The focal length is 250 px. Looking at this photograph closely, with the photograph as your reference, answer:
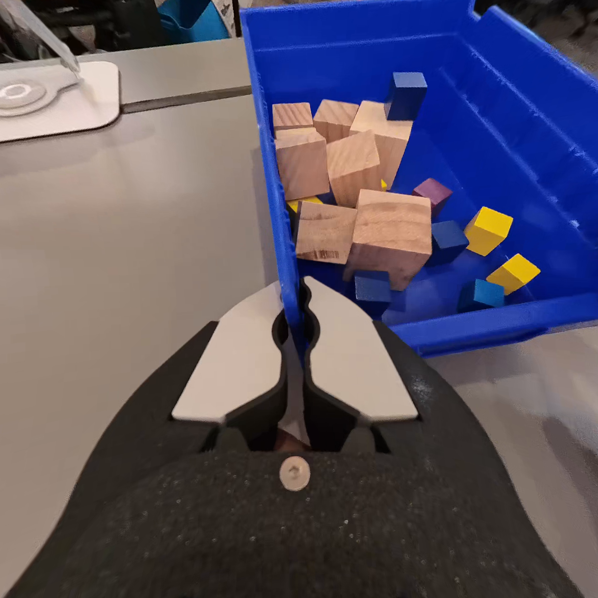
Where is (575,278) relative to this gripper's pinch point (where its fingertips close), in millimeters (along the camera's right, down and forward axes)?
(191, -4, 29)

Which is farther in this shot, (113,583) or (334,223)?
(334,223)

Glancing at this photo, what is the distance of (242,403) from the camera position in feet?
0.217

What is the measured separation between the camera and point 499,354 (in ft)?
0.620

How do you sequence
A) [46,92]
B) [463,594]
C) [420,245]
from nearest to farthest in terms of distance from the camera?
1. [463,594]
2. [420,245]
3. [46,92]

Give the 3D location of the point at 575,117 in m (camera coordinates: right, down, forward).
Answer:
(0.182, -0.120, 0.165)

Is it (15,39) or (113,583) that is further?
(15,39)

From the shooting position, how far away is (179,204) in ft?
0.818

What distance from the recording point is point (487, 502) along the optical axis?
48mm

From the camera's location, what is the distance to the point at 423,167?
269 millimetres

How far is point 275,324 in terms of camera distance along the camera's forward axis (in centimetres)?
9.4

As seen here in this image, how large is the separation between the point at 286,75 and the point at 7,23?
2649 mm

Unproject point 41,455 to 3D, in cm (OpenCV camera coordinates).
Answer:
(-15.6, 9.5, 15.3)

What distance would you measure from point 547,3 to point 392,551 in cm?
419.6

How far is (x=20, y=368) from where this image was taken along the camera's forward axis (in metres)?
0.175

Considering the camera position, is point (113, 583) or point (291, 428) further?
point (291, 428)

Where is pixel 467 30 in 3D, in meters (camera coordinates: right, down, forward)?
(0.154, -0.246, 0.229)

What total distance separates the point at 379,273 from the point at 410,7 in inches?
9.69

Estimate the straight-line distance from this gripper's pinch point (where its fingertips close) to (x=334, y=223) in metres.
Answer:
0.062

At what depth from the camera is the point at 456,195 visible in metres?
0.251

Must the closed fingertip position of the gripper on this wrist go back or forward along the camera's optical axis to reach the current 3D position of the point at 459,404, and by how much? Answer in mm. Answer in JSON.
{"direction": "back", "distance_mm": 77}

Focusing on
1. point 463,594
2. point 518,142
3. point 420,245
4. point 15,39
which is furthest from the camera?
point 15,39

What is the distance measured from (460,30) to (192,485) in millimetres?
386

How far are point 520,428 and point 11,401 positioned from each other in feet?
1.109

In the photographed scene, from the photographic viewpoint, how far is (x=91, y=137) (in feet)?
0.962

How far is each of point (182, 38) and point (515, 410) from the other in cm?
216.1

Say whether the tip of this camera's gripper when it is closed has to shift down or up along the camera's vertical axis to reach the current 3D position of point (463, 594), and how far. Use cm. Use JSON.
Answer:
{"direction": "down", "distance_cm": 5.2}
